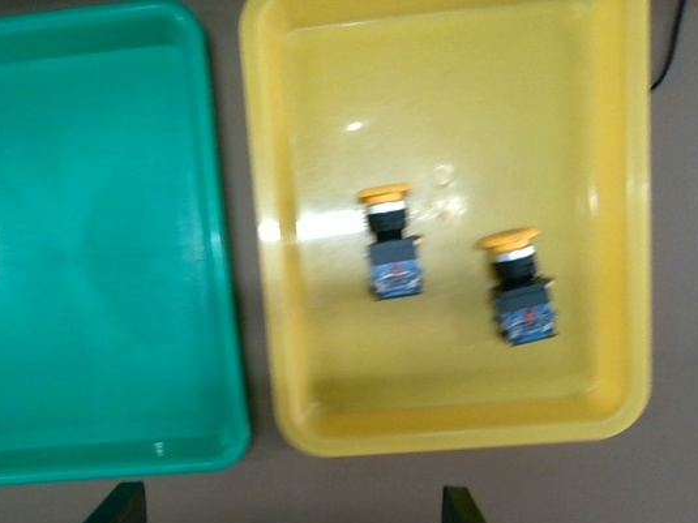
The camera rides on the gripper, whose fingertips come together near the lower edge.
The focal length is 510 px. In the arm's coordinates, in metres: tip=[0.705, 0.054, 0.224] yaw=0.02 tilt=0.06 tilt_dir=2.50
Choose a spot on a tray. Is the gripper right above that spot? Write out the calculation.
Tray: at (504, 107)
Spot straight below the gripper: (330, 370)
Error right in the picture ~ 0.127 m
Error up in the picture ~ 0.192 m
Picture right, in the arm's axes = (cos(yaw), sin(yaw)) = (cos(0.02), sin(0.02)) = (1.000, 0.020)
Picture up, in the arm's axes = (-sin(yaw), cos(yaw)) = (-0.020, 1.000)
Move = error right * picture right + error up * picture up = 0.127 * (1.000, 0.020) + 0.192 * (-0.020, 1.000) = (0.123, 0.195) m
New position = tip + move = (0.705, 0.054) + (0.123, 0.195) = (0.828, 0.249) m
Length of the move = sqrt(0.123**2 + 0.195**2) = 0.231 m
Lined up (within 0.02 m)? 0.231 >= 0.02, so no
